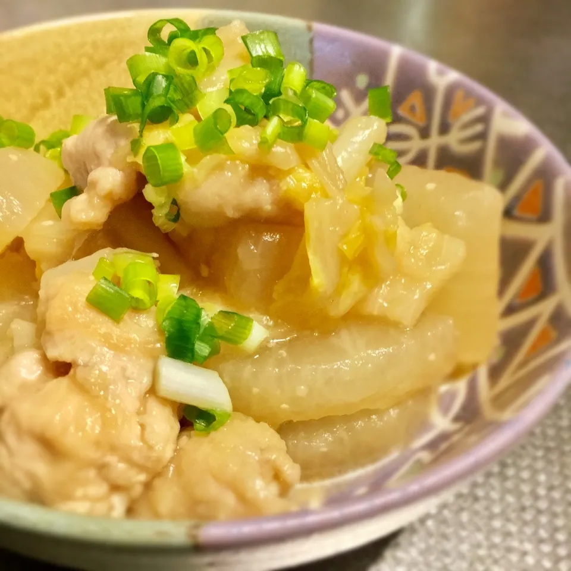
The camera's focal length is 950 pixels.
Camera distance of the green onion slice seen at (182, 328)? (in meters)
0.196 m.
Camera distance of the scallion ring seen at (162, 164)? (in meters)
0.197 m.
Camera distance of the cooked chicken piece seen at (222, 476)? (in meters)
0.188 m.
